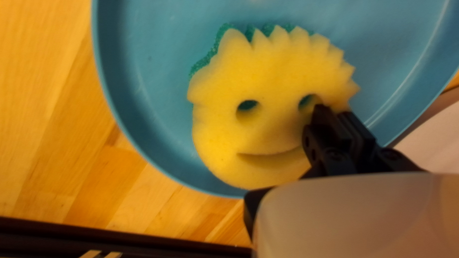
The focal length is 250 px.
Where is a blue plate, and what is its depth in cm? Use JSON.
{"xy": [148, 71], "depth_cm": 15.3}
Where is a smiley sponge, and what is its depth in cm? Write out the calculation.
Position in the image: (270, 78)
Opposite edges: (214, 174), (310, 35)
Size in the image = √((310 - 214)² + (174 - 35)²) = 169 px
Physical size ≈ 9.5 cm
Distance from the camera = focal length × physical size / size in the image = 250 × 9.5 / 169 = 14.1 cm
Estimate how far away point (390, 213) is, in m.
0.07
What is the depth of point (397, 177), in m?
0.08
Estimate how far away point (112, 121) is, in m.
0.17
